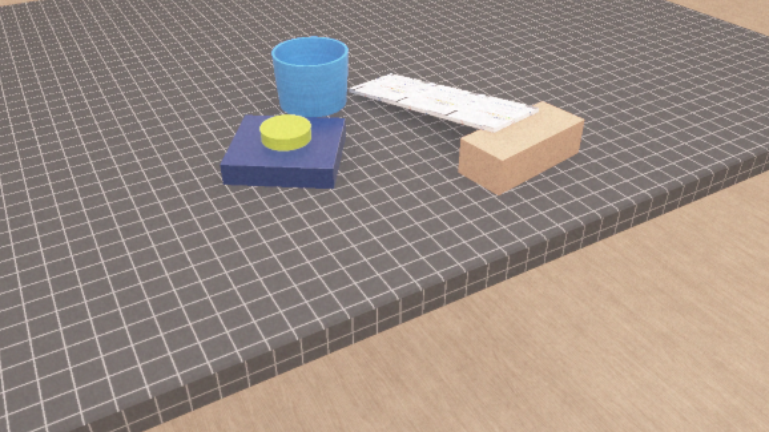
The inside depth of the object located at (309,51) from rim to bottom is 2.0 inches.
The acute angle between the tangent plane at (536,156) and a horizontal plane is 90 degrees.
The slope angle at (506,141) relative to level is 0 degrees.
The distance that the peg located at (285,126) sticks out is 0.5 inches.
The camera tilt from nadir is 54 degrees.
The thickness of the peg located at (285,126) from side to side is 1.8 inches.
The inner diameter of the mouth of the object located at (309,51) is 2.9 inches.
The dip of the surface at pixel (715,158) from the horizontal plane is 0 degrees.
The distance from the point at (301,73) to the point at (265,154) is 4.5 inches.
